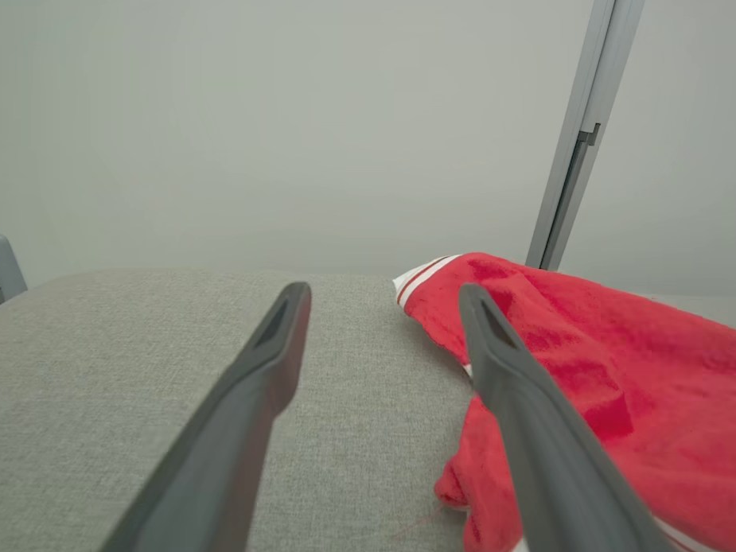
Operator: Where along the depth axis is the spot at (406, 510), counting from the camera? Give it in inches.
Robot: ~7.3 in.
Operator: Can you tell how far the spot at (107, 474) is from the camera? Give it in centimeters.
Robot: ~20.2 cm.
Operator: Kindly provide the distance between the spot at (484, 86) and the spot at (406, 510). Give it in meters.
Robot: ~0.569 m.
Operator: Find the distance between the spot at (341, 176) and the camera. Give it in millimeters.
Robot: ~647 mm.
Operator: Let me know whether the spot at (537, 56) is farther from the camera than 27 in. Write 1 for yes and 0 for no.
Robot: 0
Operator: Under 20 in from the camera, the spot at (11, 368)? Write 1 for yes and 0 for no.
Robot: 1
